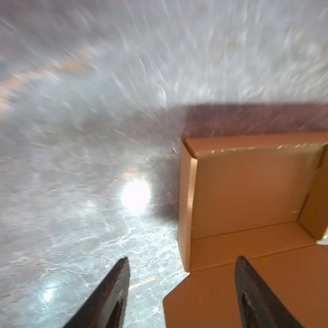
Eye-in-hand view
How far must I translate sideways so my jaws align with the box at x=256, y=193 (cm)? Close to 10.3 centimetres to the right.
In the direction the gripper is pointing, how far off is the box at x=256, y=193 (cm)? 14.3 centimetres more.
